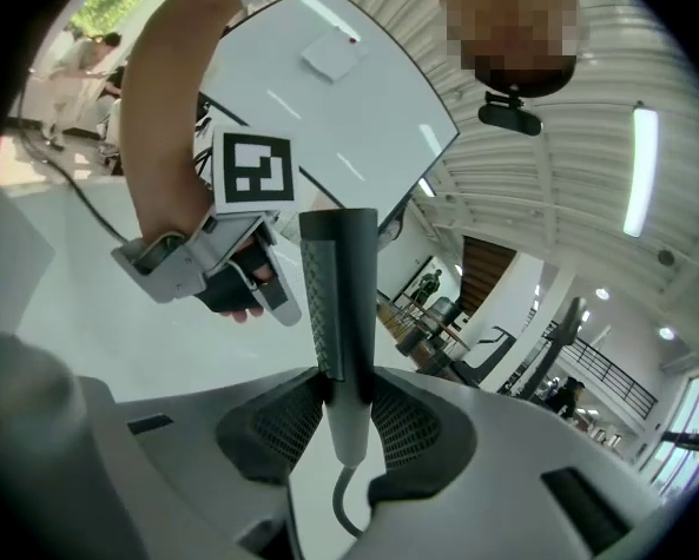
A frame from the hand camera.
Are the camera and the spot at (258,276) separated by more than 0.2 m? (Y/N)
N
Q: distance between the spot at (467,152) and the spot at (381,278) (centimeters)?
368.2 cm
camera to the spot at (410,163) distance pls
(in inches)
32.7 in
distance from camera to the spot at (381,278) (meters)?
5.090 m
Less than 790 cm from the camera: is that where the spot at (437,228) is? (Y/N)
Y
